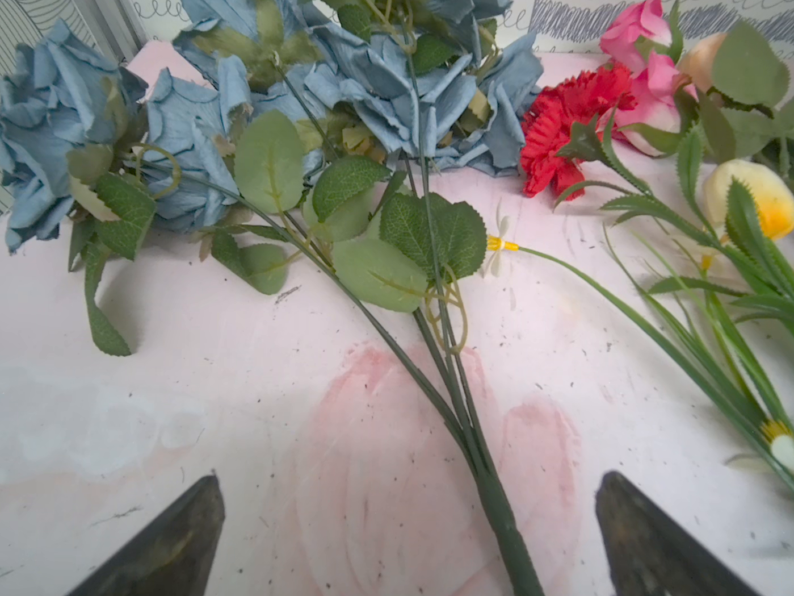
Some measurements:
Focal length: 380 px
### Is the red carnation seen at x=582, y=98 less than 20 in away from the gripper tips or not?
Yes.

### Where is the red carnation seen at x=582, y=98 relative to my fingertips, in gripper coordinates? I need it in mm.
It's 90 mm to the right, 77 mm up and 156 mm forward.

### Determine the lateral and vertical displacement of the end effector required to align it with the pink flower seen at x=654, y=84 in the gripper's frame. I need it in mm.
Aligning the claw with the pink flower seen at x=654, y=84 in the tool frame takes 149 mm to the right and 82 mm up.

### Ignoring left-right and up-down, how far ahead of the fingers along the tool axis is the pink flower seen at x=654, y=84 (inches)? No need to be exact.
About 8 in, forward only.

